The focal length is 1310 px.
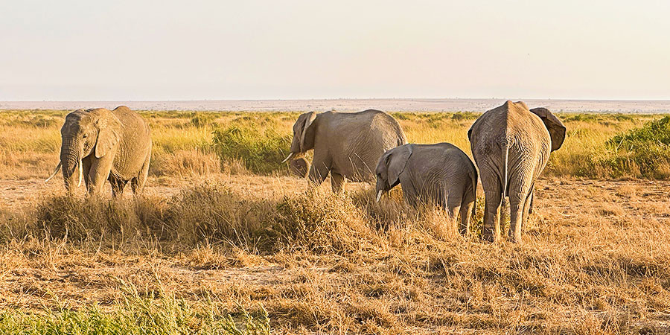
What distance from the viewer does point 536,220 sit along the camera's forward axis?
1684cm

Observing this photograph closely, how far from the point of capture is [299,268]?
40.9 ft

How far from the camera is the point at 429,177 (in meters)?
14.7

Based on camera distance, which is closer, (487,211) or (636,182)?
(487,211)

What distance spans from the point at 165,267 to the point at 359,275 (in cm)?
185

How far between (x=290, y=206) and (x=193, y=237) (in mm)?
1199

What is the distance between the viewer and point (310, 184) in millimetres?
16844

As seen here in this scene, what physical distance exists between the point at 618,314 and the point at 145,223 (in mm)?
7438

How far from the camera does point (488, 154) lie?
13727mm

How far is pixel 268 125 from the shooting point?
54.7m

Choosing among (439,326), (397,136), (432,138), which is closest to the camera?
(439,326)

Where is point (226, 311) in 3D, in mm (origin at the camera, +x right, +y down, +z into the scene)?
(-825, 1097, 10008)

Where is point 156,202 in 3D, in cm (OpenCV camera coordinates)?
(-227, 44, 1670)

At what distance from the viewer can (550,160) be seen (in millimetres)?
29266

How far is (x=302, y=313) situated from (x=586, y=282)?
9.14 feet

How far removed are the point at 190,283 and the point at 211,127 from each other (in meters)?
41.3

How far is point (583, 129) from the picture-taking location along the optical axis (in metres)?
43.1

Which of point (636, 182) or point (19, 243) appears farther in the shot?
point (636, 182)

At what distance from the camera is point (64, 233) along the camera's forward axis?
584 inches

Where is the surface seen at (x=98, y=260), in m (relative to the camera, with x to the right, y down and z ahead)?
(-2.36, 0.93, 13.13)

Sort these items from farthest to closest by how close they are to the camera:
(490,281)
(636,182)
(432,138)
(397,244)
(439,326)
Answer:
1. (432,138)
2. (636,182)
3. (397,244)
4. (490,281)
5. (439,326)

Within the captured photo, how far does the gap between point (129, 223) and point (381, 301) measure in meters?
5.73

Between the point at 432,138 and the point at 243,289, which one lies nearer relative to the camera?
the point at 243,289
